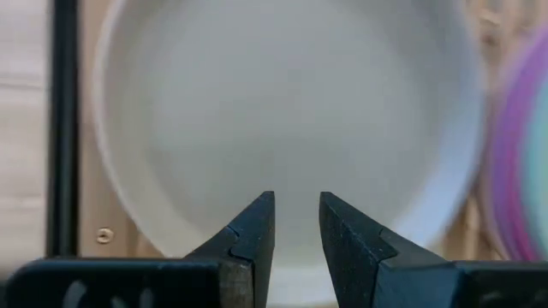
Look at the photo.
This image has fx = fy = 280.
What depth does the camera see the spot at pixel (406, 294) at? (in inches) about 2.0 in
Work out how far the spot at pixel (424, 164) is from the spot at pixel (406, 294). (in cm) about 13.9 cm
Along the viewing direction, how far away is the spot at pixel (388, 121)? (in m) about 0.173 m
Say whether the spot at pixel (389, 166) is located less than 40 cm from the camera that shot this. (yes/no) yes
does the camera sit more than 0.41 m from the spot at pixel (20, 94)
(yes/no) no
